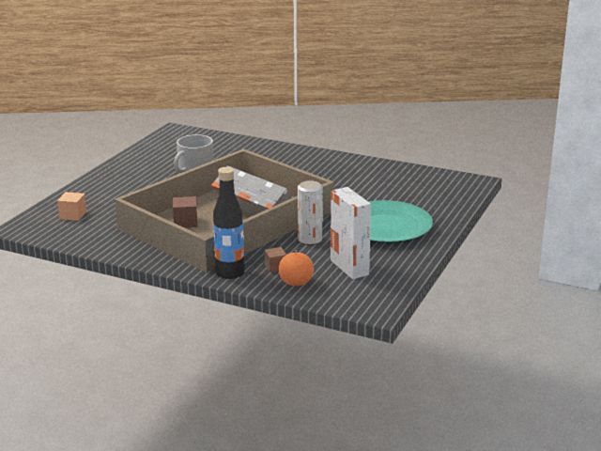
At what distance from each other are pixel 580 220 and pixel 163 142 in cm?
131.6

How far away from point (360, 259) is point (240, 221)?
256 millimetres

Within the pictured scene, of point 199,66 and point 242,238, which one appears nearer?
point 242,238

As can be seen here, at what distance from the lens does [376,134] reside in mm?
4469

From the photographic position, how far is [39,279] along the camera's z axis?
333.0cm

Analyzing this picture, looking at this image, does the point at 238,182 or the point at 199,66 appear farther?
the point at 199,66

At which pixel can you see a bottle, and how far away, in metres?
(228, 228), 2.046 metres

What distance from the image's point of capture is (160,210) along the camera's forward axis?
2374mm

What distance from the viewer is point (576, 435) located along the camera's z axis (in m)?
2.588

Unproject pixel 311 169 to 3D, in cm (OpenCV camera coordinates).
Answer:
(2.8, -14.3, 260.4)

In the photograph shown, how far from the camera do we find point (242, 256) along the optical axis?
209.5cm

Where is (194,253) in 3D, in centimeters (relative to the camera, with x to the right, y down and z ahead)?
(-22.1, 5.8, 212.9)

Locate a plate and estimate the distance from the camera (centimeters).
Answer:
[397,221], 232.4 centimeters

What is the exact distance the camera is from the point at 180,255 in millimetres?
2167

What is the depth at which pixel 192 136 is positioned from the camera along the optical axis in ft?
8.555

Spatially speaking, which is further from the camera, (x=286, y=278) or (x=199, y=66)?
(x=199, y=66)

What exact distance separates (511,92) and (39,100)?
87.27 inches

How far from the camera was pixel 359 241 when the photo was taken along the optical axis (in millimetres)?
2059

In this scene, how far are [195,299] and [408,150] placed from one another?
4.761ft
